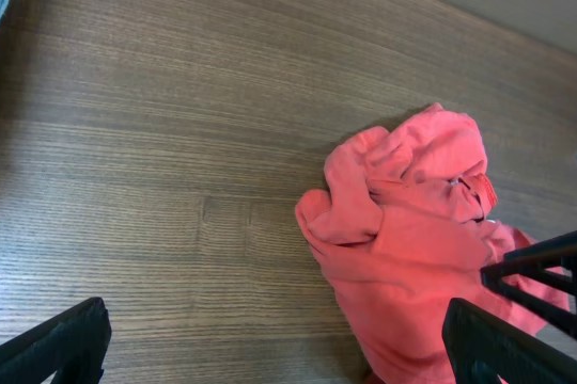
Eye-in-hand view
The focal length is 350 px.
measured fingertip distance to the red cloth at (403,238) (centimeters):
17
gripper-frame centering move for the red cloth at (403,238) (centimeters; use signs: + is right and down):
9, 6
